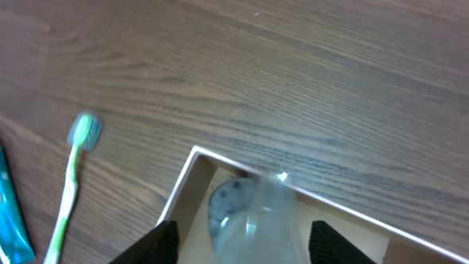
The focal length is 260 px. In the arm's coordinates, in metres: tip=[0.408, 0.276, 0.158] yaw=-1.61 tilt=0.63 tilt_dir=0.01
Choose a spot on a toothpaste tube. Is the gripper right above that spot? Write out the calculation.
Toothpaste tube: pixel (13, 245)
Going straight down, the gripper lands at: (242, 224)
Offset right in the picture ~ -0.231 m
Offset up in the picture ~ -0.037 m
Picture right, in the arm's axes = (cos(yaw), sin(yaw)) = (cos(-1.61), sin(-1.61)) = (-0.039, -0.999)
Picture up, in the arm's axes = (-sin(yaw), cos(yaw)) = (0.999, -0.039)
Move = offset right * picture right + offset up * picture up = -0.231 * (-0.039, -0.999) + (-0.037) * (0.999, -0.039) = (-0.028, 0.232) m
Goal = tip + move = (0.408, 0.276) + (-0.028, 0.232) = (0.380, 0.508) m
Distance to move = sqrt((-0.028)**2 + 0.232**2) = 0.234 m
Lined up (within 0.02 m)? 0.234 >= 0.02, so no
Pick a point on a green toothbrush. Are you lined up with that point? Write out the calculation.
Green toothbrush: pixel (85, 129)
Going straight down, the gripper lands at: (242, 224)
Offset right in the picture ~ -0.166 m
Offset up in the picture ~ 0.080 m
Picture right, in the arm's axes = (cos(yaw), sin(yaw)) = (cos(-1.61), sin(-1.61)) = (-0.039, -0.999)
Picture up, in the arm's axes = (-sin(yaw), cos(yaw)) = (0.999, -0.039)
Move = offset right * picture right + offset up * picture up = -0.166 * (-0.039, -0.999) + 0.080 * (0.999, -0.039) = (0.086, 0.163) m
Goal = tip + move = (0.408, 0.276) + (0.086, 0.163) = (0.494, 0.439) m
Distance to move = sqrt(0.086**2 + 0.163**2) = 0.184 m
Lined up (within 0.02 m)? 0.184 >= 0.02, so no
